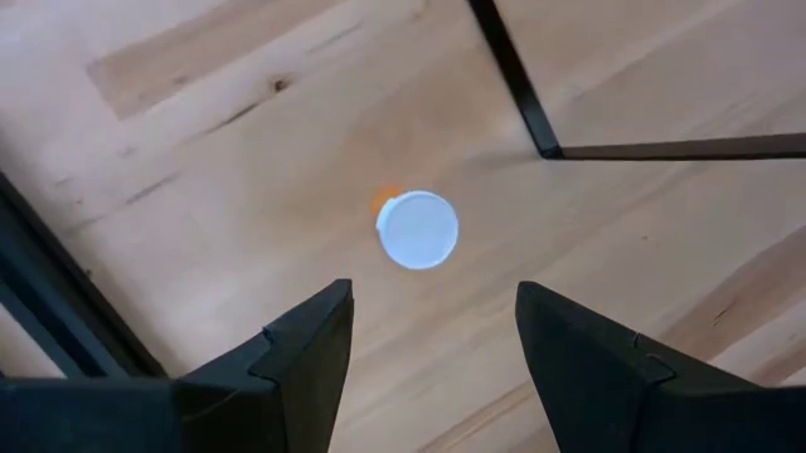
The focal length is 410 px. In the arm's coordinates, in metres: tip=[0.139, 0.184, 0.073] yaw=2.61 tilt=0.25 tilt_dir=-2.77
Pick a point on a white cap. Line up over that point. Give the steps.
White cap: at (418, 220)
Where the gripper would land: (399, 244)
Offset right in the picture ≈ -0.001 m
Offset up in the picture ≈ 0.018 m
Picture right, in the arm's axes = (cos(yaw), sin(yaw)) = (cos(2.61), sin(2.61)) = (-0.862, 0.507)
Picture up, in the arm's axes = (-sin(yaw), cos(yaw)) = (-0.507, -0.862)
Move = offset right × picture right + offset up × picture up = -0.001 × (-0.862, 0.507) + 0.018 × (-0.507, -0.862) = (-0.008, -0.016) m
Goal = tip + move = (0.139, 0.184) + (-0.008, -0.016) = (0.131, 0.168) m
Distance to move = √((-0.008)² + (-0.016)²) = 0.018 m
Lined up to begin with (within 0.02 m)? 0.018 < 0.02, so yes
